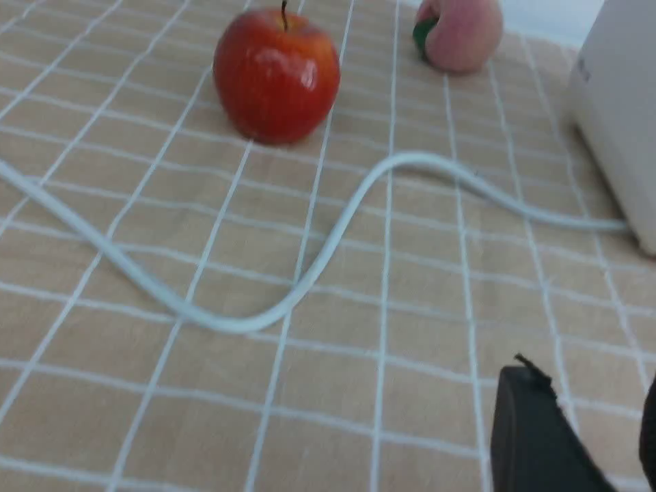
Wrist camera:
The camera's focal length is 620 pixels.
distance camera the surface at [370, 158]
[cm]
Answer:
Roughly 37.1 cm.
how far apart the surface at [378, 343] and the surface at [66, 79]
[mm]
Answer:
Around 246 mm, point to point.
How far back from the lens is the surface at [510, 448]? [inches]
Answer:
Close to 3.3 in.
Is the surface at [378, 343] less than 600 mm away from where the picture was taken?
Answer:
Yes.
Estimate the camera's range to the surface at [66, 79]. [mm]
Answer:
Approximately 368 mm.
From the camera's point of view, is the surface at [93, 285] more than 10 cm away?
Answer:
Yes.
